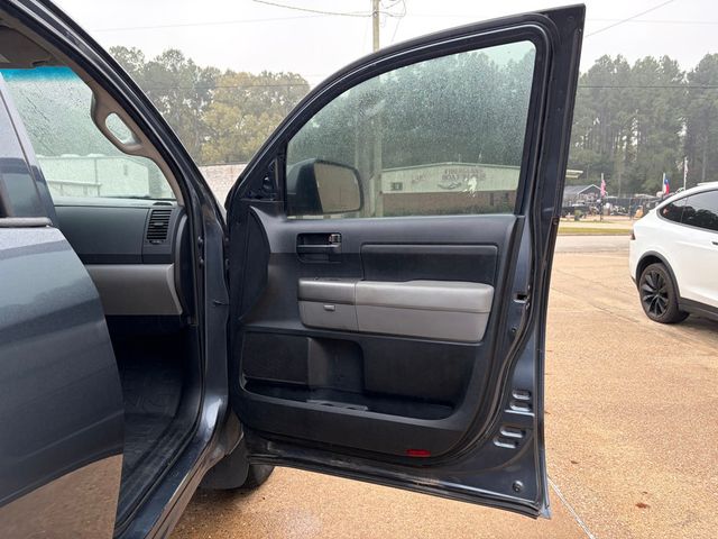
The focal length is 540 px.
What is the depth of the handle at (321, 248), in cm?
160.0
